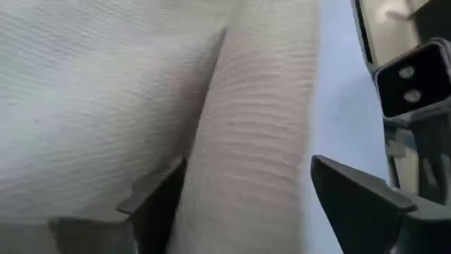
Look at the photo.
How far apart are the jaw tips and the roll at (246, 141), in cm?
about 2.1cm
